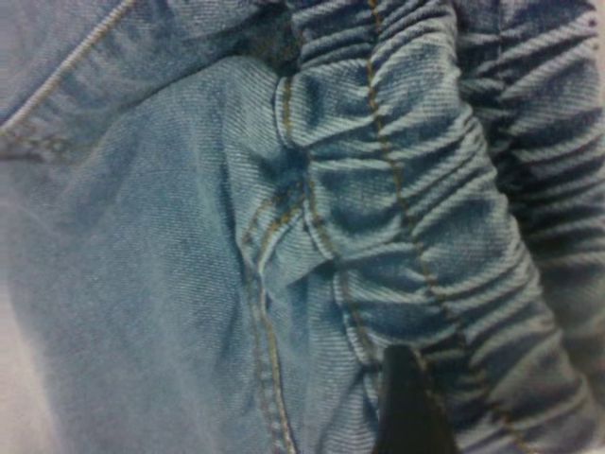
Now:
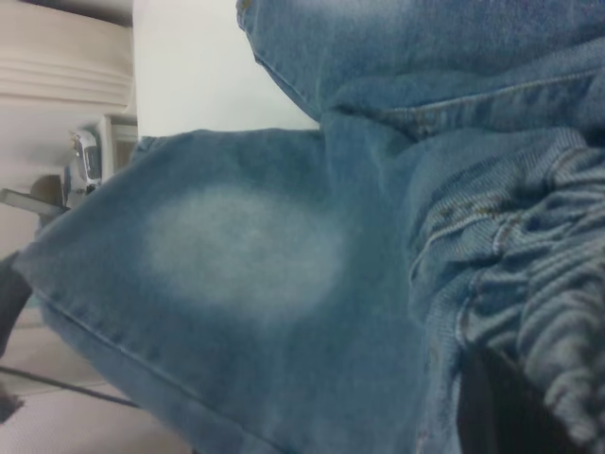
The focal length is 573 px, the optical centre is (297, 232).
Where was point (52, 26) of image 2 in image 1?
out of view
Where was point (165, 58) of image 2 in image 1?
out of view
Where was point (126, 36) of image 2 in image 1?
out of view
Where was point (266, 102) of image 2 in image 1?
out of view
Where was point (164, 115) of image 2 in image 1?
out of view
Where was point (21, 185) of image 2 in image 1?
out of view
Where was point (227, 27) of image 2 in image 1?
out of view
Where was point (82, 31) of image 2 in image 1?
out of view
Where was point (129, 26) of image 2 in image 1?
out of view
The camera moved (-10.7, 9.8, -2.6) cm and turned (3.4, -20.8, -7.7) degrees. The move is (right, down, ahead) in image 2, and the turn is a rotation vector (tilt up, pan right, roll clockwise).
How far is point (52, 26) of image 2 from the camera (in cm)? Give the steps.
In image 1: out of view, so can't triangulate
Depth ≈ 96.0 cm
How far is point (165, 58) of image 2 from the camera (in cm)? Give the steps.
In image 1: out of view, so can't triangulate
Depth ≈ 79.9 cm
